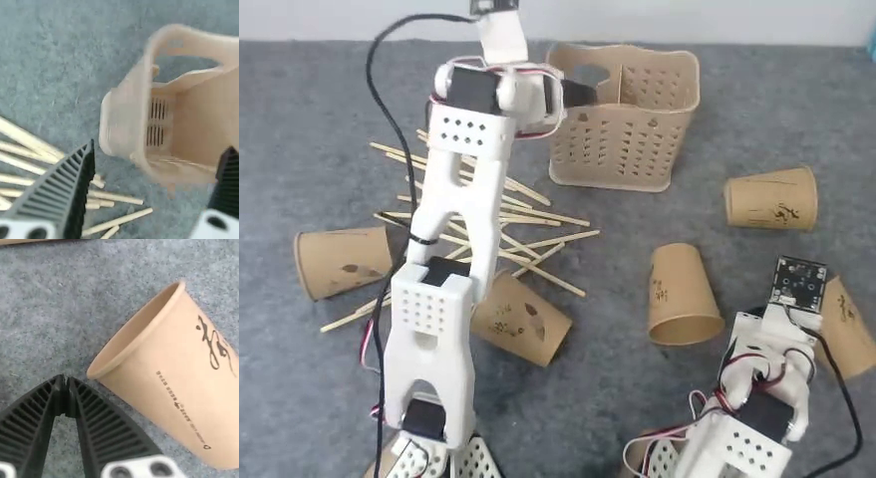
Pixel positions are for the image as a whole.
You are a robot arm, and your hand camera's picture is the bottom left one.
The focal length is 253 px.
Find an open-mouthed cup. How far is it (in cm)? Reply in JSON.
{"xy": [180, 371], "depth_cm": 11.5}
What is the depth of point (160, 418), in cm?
12.9
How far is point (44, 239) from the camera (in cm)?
17.8
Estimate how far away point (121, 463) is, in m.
0.07
